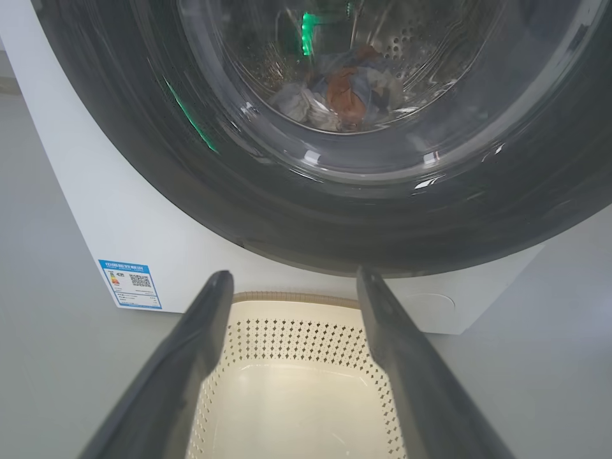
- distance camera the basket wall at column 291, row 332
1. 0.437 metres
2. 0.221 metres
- 1
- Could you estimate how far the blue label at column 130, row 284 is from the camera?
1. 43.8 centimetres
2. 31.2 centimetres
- 1
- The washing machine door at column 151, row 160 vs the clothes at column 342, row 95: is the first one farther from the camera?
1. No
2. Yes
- 1
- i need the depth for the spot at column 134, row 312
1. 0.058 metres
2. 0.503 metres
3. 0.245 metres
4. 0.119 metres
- 2
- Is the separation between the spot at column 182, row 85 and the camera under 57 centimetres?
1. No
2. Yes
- 2
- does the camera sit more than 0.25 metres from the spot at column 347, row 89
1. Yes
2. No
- 1
